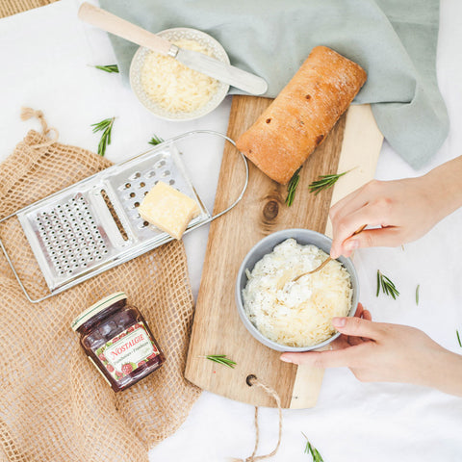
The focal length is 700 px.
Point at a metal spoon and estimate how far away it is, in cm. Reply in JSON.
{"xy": [325, 260], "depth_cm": 72.7}
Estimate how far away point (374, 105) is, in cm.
79.9
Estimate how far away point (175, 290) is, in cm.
78.0
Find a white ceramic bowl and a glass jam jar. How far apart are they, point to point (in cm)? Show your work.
White ceramic bowl: pixel (268, 248), depth ≈ 76.0 cm
Glass jam jar: pixel (118, 341), depth ≈ 73.5 cm
Gap in the image plane ≈ 18.4 cm
Depth gap = 76.0 - 73.5 = 2.5 cm
Distance = sqrt(gap in the image plane^2 + depth gap^2) = sqrt(18.4^2 + 2.5^2) = 18.6 cm
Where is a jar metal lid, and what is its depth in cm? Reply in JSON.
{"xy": [97, 308], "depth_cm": 73.5}
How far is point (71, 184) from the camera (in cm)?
80.2
